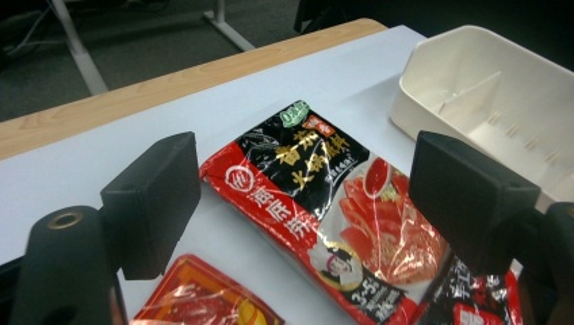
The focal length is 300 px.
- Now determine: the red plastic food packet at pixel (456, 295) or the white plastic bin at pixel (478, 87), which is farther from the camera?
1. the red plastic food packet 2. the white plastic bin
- 2
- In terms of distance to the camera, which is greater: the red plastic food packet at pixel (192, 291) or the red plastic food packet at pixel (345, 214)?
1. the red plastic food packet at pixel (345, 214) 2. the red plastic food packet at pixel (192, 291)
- 1
